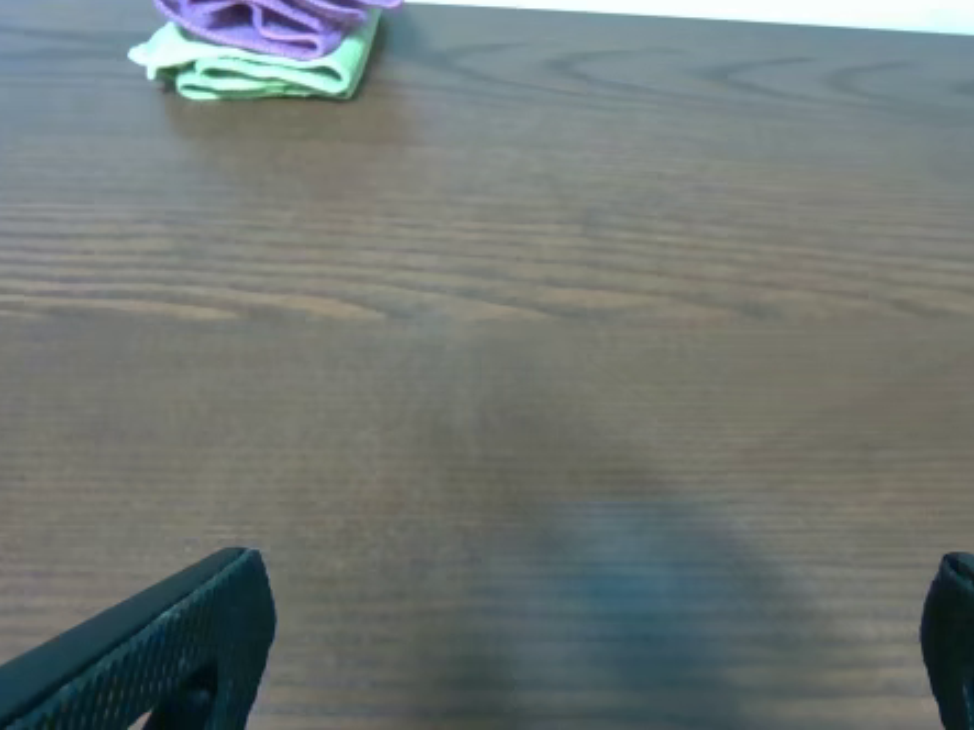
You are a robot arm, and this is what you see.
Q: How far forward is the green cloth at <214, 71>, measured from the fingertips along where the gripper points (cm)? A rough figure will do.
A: 37cm.
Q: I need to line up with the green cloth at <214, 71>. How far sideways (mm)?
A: 222mm left.
